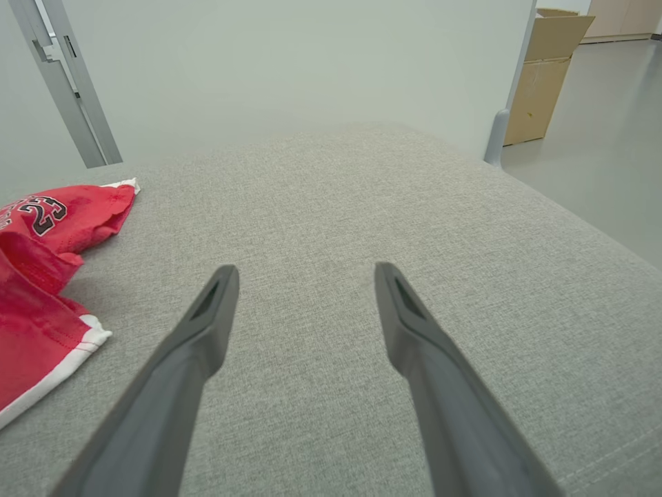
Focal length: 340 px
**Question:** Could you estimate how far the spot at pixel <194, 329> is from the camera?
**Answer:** The depth is 7.8 cm.

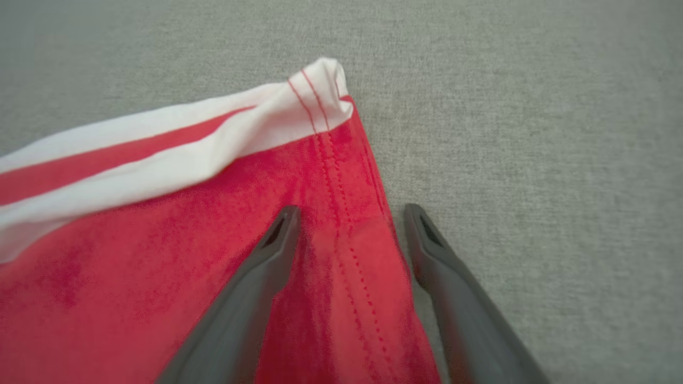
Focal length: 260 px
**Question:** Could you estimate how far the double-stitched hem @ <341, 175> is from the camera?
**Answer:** The depth is 10.5 cm.

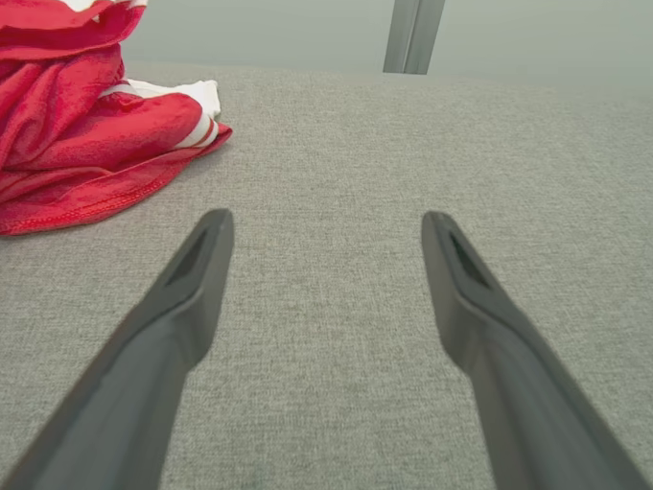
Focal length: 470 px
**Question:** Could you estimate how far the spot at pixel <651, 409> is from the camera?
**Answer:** The depth is 19.9 cm.

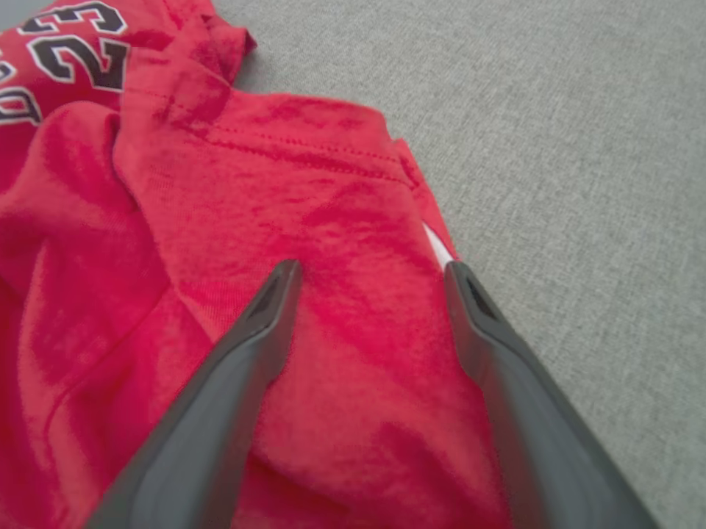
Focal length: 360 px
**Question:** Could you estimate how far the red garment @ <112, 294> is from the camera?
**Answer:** The depth is 9.7 cm.

